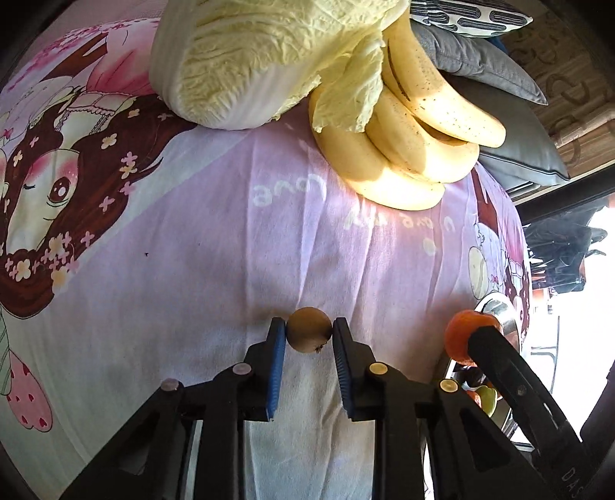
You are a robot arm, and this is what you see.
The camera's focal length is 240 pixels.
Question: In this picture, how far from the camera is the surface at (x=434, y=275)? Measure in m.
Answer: 0.19 m

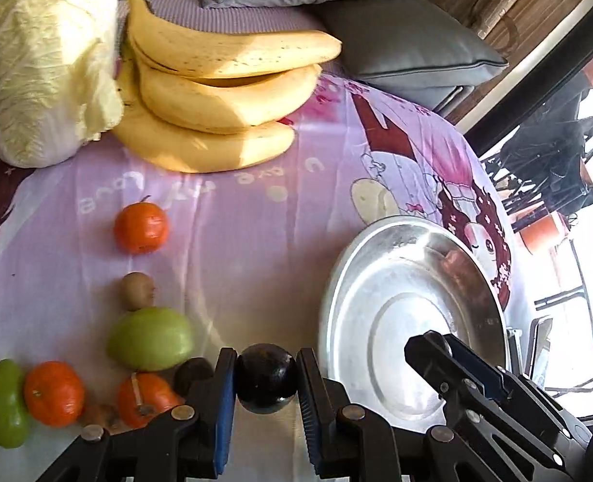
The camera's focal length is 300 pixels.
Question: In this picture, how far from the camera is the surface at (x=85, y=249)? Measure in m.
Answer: 0.17 m

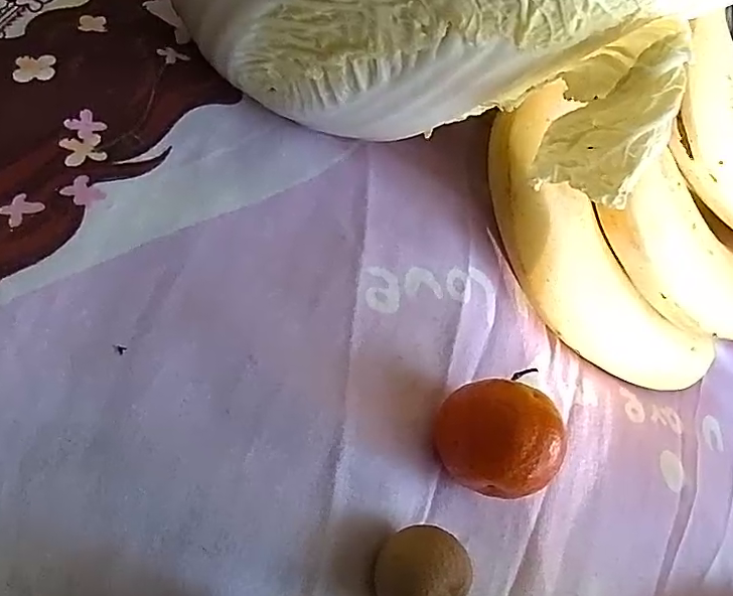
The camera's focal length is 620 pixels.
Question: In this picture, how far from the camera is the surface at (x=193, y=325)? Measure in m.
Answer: 0.15 m

